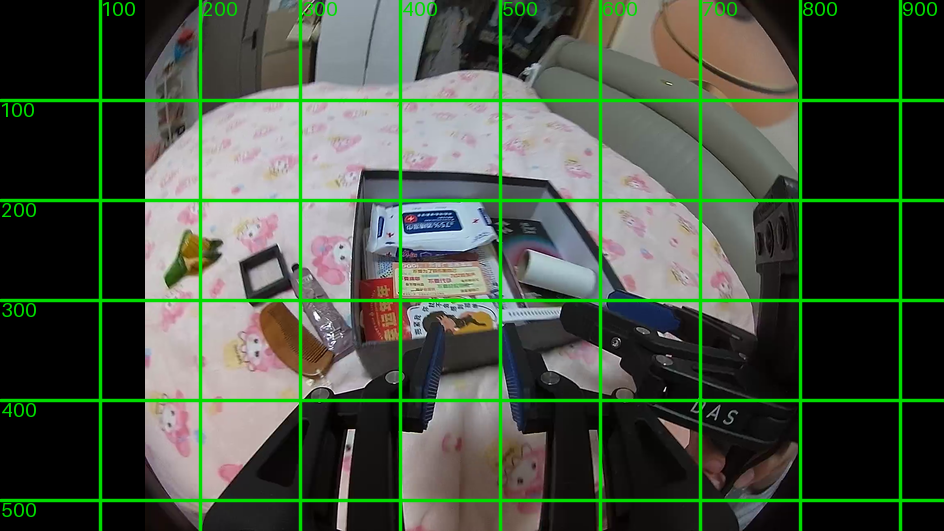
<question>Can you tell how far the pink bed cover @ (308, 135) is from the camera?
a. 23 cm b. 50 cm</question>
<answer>b</answer>
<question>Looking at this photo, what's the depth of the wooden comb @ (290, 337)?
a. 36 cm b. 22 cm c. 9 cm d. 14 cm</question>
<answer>b</answer>
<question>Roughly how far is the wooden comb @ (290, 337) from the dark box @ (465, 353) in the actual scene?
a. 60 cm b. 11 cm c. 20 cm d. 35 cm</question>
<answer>c</answer>
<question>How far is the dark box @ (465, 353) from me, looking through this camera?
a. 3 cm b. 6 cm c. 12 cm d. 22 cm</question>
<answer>d</answer>
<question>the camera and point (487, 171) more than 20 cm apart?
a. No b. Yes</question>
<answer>b</answer>
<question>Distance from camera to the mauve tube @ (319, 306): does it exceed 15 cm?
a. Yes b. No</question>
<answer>a</answer>
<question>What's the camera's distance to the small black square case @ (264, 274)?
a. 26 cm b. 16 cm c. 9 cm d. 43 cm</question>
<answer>a</answer>
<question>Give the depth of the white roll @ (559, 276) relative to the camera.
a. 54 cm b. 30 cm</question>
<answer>b</answer>
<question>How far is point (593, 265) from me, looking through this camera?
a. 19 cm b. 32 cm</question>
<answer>b</answer>
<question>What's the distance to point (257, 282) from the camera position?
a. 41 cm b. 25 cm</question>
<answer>b</answer>
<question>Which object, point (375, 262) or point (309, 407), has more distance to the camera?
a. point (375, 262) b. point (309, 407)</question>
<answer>a</answer>
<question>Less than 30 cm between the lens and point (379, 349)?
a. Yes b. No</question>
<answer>a</answer>
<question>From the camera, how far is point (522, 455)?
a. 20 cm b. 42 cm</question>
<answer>a</answer>
